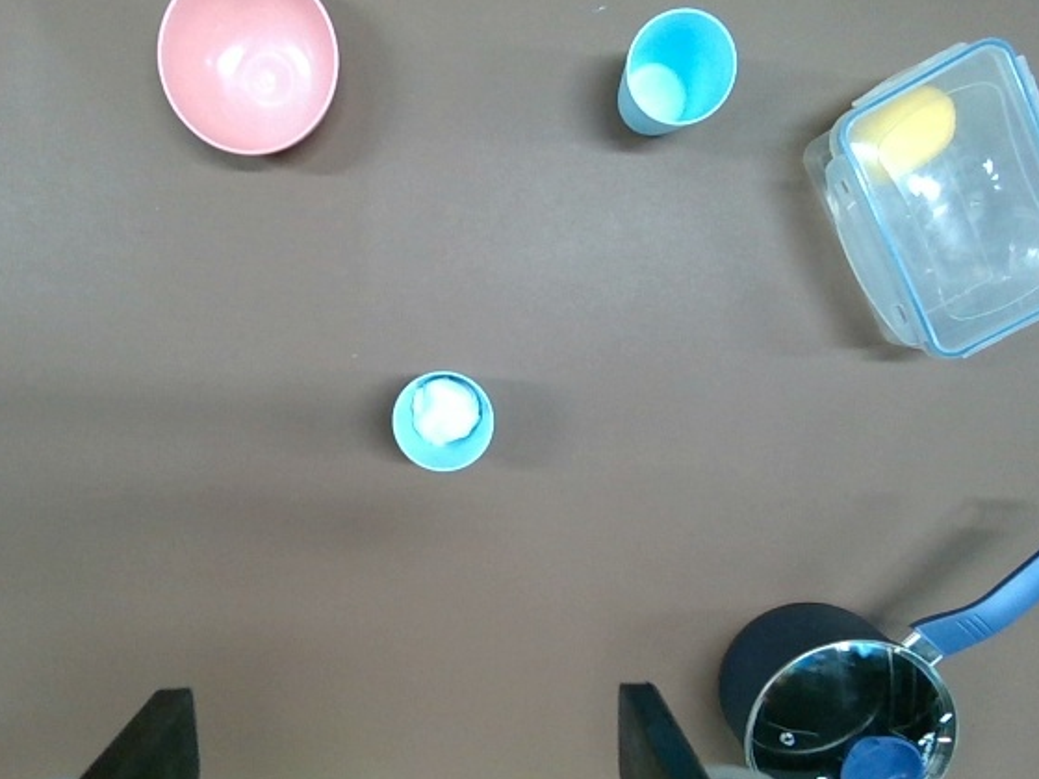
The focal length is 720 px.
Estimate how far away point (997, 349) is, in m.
0.600
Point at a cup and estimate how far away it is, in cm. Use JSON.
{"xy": [681, 60], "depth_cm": 55.0}
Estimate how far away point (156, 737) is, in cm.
13.0
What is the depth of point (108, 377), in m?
0.625
